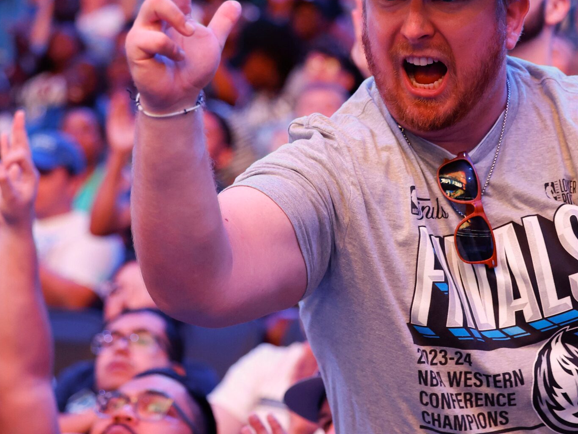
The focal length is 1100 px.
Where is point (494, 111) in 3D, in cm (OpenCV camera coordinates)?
(32, -17, 175)

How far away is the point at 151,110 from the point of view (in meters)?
1.33

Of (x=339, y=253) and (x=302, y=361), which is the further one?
(x=302, y=361)

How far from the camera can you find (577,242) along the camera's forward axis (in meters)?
1.67

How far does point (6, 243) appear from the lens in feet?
8.45

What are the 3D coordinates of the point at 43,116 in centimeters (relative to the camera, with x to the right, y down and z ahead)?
(-147, -60, 652)

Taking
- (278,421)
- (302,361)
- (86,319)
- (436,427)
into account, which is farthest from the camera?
(86,319)

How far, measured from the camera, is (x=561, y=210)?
1693mm

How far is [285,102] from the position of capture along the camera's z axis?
5206mm

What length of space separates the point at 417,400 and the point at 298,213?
1.08 feet

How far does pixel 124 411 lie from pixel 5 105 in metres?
4.32

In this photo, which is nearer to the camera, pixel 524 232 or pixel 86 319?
pixel 524 232

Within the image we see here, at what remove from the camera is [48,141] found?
505cm

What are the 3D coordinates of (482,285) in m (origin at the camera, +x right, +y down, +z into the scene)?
(0.29, 0.10, 1.65)

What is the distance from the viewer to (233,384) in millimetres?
3550

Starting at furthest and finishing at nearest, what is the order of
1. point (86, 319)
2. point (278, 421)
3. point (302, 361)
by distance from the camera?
point (86, 319), point (302, 361), point (278, 421)

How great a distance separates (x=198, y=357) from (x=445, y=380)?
8.76 ft

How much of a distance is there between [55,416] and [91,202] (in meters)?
2.61

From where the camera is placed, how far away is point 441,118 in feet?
5.42

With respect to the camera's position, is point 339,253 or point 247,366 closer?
point 339,253

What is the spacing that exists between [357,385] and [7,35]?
740 cm

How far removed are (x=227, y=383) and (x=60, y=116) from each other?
323 cm

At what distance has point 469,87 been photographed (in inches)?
65.1
